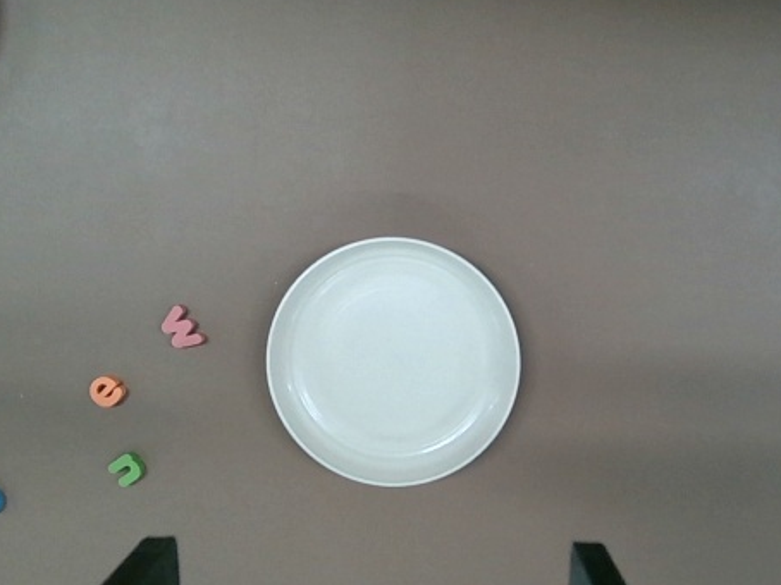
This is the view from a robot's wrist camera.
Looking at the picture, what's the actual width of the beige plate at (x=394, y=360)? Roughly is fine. It's about 20 cm across.
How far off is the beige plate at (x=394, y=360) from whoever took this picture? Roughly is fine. Roughly 54 cm from the viewpoint.
